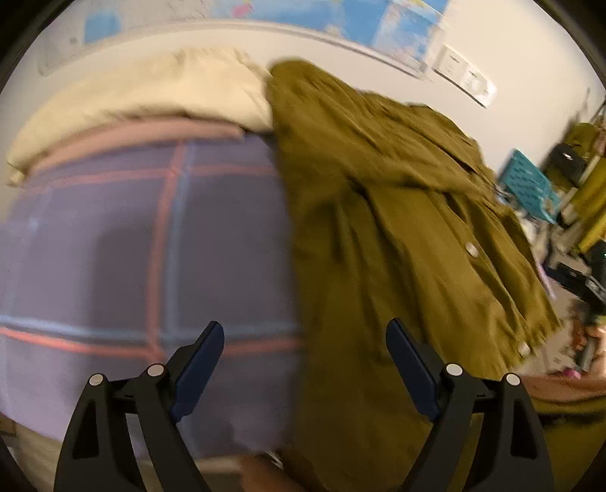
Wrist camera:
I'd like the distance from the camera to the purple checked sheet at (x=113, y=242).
About 145 mm from the camera.
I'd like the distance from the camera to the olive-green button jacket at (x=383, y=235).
About 180 mm from the camera.
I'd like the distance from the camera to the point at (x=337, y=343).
About 138 mm from the camera.
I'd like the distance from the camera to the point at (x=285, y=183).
About 213 mm from the camera.
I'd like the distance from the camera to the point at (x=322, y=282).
About 160 mm from the camera.
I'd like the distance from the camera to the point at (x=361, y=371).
About 127 mm from the camera.
